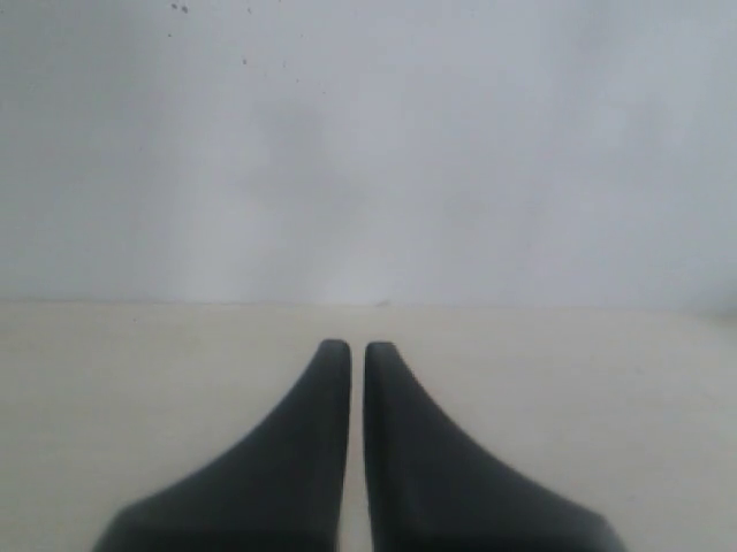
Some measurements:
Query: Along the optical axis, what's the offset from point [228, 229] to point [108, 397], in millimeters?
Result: Approximately -149mm.
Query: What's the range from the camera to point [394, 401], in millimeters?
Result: Approximately 88mm.
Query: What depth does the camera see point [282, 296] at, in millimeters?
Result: Approximately 689mm.
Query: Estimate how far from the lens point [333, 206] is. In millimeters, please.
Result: Approximately 658mm.
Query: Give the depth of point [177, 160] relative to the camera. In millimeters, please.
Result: Approximately 584mm.
